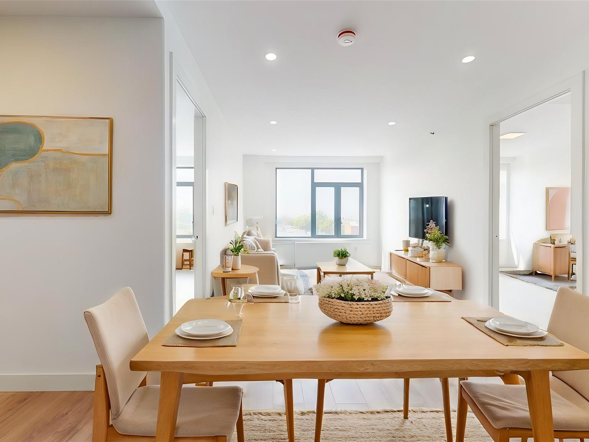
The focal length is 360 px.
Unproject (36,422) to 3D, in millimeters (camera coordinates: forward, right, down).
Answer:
(1959, -1443, 1125)

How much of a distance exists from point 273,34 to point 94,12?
3.89ft

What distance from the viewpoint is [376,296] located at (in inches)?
56.9

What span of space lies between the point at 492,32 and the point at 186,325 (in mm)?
2865

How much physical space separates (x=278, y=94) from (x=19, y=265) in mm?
2909

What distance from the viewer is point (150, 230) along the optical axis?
2.35 m

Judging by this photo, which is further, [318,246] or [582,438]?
[318,246]

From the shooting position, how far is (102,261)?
234cm

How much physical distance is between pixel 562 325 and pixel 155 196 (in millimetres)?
2295

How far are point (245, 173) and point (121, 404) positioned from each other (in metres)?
7.24

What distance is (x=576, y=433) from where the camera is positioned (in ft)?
4.27

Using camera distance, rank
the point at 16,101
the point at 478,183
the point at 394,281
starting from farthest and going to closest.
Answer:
the point at 394,281, the point at 478,183, the point at 16,101

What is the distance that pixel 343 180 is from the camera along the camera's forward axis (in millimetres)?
8690

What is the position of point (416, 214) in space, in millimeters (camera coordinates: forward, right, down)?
(6147, 2047, -116)

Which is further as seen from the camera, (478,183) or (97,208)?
(478,183)

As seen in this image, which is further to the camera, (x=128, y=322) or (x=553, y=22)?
(x=553, y=22)

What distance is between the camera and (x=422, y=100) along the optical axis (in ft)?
14.1

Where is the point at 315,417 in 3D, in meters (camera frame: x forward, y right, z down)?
(2.08, 0.12, 1.13)

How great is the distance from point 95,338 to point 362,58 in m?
2.87

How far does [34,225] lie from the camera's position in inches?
90.9

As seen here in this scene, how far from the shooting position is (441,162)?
17.7 ft

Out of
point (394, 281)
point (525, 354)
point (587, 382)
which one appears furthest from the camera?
point (394, 281)

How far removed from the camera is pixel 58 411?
6.78 ft
